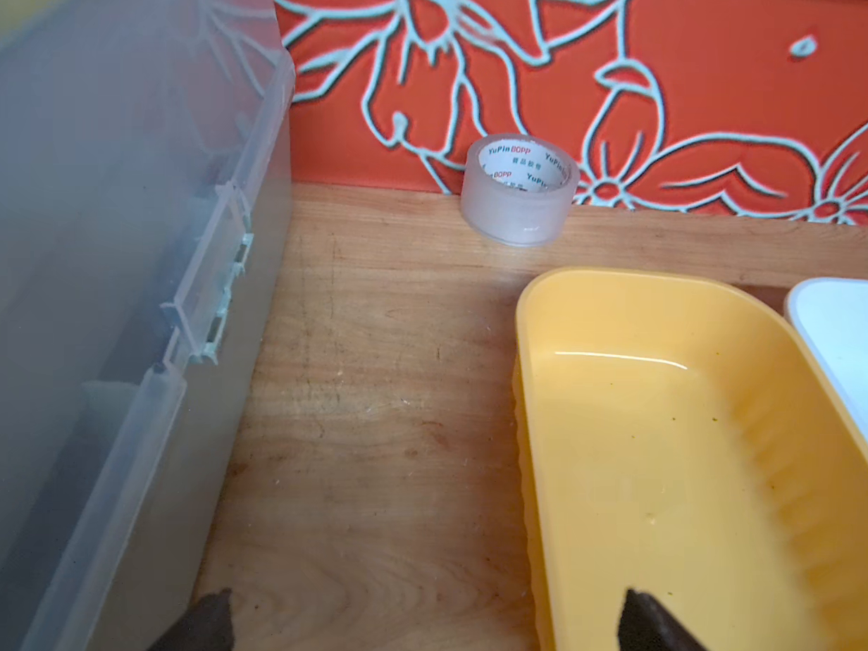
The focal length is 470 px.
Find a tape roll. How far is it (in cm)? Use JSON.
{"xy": [523, 203], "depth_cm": 38.2}
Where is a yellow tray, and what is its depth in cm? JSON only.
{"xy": [707, 488], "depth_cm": 27.3}
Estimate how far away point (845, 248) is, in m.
0.444
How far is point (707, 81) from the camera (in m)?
0.405
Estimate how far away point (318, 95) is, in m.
0.415
